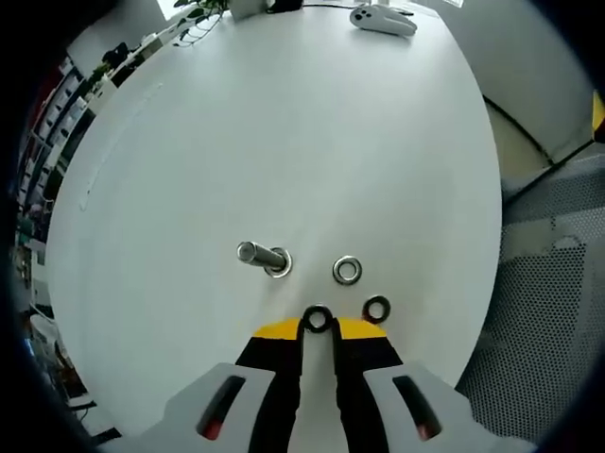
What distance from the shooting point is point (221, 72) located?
210mm

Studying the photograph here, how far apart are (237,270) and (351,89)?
212 millimetres

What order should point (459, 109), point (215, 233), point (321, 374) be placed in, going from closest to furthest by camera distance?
point (321, 374) < point (215, 233) < point (459, 109)

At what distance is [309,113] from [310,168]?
65 mm

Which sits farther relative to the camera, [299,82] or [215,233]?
[299,82]

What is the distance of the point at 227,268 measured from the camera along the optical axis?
0.449ft

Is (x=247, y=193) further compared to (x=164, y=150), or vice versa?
(x=164, y=150)

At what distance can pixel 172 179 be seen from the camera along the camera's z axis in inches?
6.33

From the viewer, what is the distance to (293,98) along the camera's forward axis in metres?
0.176

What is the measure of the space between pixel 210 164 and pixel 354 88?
17.2 cm

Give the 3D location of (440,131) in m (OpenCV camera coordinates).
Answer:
(0.129, -0.103, 0.159)

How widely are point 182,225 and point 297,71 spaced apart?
0.222 m

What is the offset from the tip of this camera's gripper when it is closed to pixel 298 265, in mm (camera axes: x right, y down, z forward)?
(-9, -27, 11)

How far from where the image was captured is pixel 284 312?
5.02 inches

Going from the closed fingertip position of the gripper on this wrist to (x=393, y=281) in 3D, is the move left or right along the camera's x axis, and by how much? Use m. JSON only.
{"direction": "right", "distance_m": 0.057}

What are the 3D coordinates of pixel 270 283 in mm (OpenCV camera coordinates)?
(-31, 36, 133)

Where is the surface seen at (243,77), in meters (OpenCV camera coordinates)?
(-0.096, -0.205, 0.197)

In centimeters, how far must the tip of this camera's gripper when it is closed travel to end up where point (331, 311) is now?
1.4

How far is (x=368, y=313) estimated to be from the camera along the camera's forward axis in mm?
123

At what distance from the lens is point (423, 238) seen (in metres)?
0.134

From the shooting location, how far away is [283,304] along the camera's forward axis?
0.423ft

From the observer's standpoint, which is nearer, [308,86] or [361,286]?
[361,286]

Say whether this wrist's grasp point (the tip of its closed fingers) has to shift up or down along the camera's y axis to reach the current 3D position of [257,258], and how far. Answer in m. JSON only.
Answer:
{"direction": "up", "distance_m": 0.039}

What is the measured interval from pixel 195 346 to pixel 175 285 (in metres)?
0.054

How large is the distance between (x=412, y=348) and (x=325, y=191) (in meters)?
0.136

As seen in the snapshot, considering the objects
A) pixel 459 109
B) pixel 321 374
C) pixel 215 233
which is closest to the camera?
pixel 321 374

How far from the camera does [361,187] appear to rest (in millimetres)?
147
